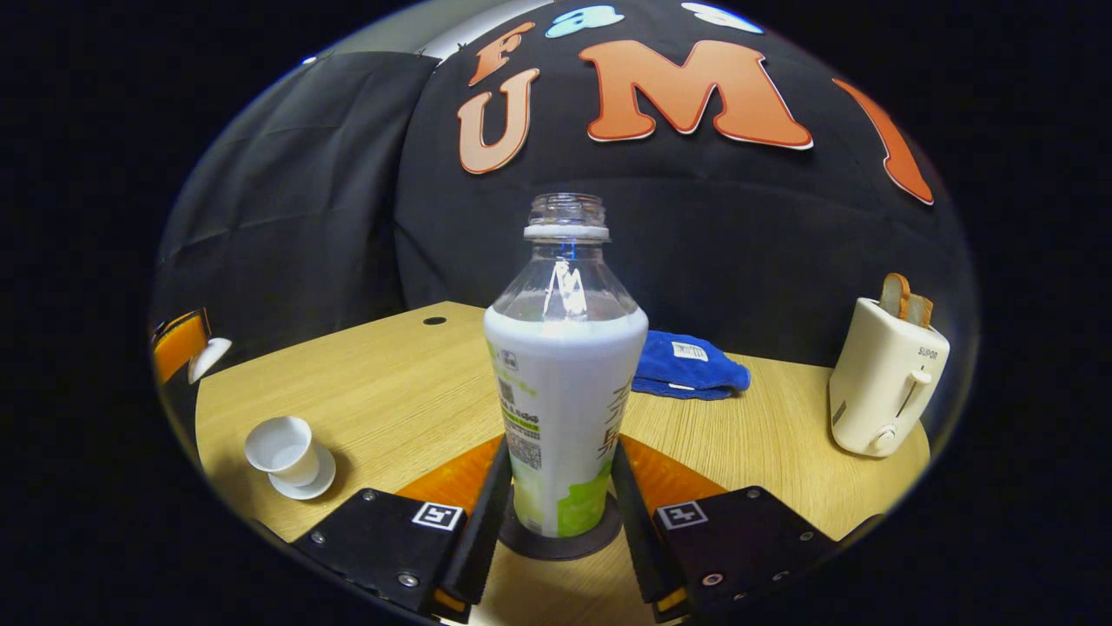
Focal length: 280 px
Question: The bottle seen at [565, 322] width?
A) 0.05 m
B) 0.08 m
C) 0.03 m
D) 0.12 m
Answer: A) 0.05 m

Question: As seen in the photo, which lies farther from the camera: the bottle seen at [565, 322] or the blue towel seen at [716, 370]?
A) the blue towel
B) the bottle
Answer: A) the blue towel

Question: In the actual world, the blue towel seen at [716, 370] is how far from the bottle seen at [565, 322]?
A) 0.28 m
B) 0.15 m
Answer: A) 0.28 m

